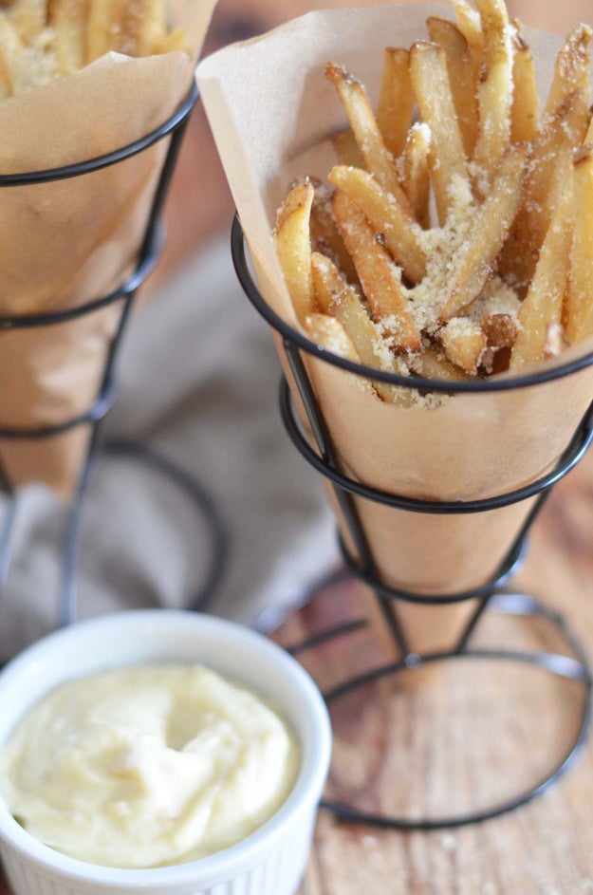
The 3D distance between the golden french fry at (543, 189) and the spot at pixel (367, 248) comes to 51 millimetres.
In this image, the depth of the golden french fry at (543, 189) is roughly 423 millimetres.
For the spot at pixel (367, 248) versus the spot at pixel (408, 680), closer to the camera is the spot at pixel (367, 248).
